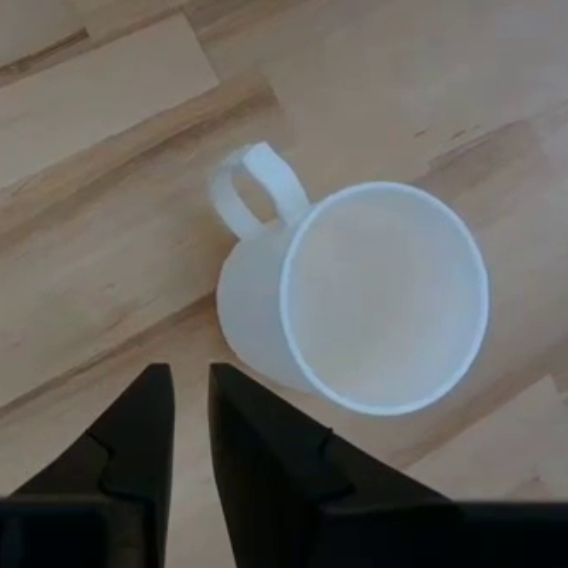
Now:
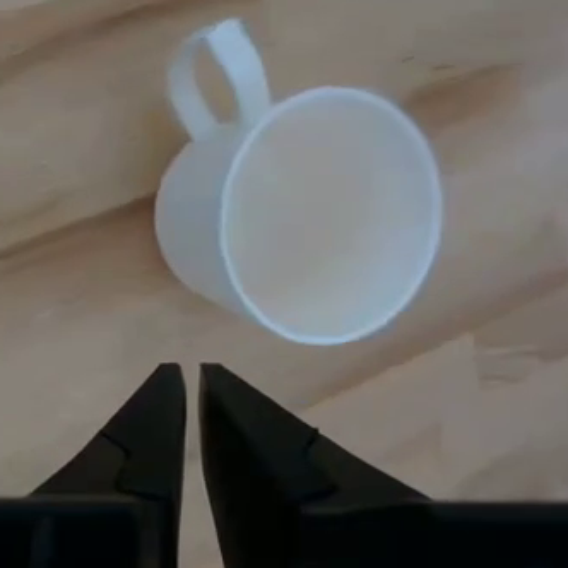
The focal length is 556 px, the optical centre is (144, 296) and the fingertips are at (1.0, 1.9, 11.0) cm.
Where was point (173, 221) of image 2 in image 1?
[236, 315]
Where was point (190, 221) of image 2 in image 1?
[253, 314]
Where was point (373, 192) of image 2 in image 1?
[418, 263]
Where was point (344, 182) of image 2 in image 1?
[389, 257]
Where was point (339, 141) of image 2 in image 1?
[377, 223]
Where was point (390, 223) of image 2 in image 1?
[440, 289]
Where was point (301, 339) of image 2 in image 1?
[378, 411]
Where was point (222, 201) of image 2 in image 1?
[281, 297]
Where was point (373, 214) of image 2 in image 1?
[422, 283]
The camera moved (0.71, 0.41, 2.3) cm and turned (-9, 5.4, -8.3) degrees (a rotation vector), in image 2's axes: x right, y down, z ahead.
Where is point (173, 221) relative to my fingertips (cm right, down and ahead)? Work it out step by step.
In image 1: (236, 315)
Lens distortion: small
Without the rotation = (236, 315) rotated by (9, -5.4, 8.3) degrees = (186, 237)
Disparity in y = 237 - 221 = 16 px
Pixels from centre = 237 - 296 = -59 px
Depth = (focal length × move down - pixels from centre × move ahead) / disparity = (556 × 0.41 - (-59) × 2.3) / 16 = (227.96 - (-135.7)) / 16 = 363.66 / 16 = 22.7 cm
Right of the camera = (x - centre x) × depth / focal length = (173 - 144) × 22.7 / 556 = 1.2 cm
Down from the camera = (y - centre y) × depth / focal length = (221 - 296) × 22.7 / 556 = -3.1 cm
From the fingertips = (right, down, depth) - fingertips = (1.2, -3.1, 22.7) - (1.0, 1.9, 11.0) = (0.2, -5.0, 11.7) cm
Would the fingertips close on that exact spot? no
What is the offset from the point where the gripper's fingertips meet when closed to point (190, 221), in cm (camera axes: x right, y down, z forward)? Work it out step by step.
In image 1: (253, 314)
Lens distortion: small
Without the rotation = (253, 314) rotated by (9, -5.4, 8.3) degrees = (203, 239)
Disparity in y = 239 - 221 = 18 px
Pixels from centre = 239 - 296 = -57 px
Depth = (focal length × move down - pixels from centre × move ahead) / disparity = (556 × 0.41 - (-57) × 2.3) / 18 = (227.96 - (-131.1)) / 18 = 359.06 / 18 = 19.9 cm
Right of the camera = (x - centre x) × depth / focal length = (190 - 144) × 19.9 / 556 = 1.6 cm
Down from the camera = (y - centre y) × depth / focal length = (221 - 296) × 19.9 / 556 = -2.7 cm
From the fingertips = (right, down, depth) - fingertips = (1.6, -2.7, 19.9) - (1.0, 1.9, 11.0) = (0.6, -4.6, 8.9) cm
Would the fingertips close on that exact spot? no
